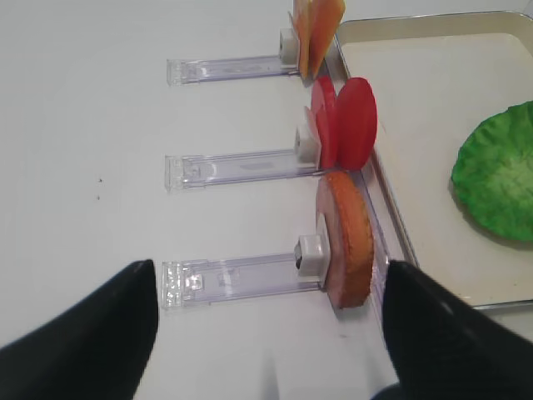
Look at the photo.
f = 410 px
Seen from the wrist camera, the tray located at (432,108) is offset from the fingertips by 0.178 m right.
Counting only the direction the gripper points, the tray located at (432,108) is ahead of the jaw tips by 0.331 m.
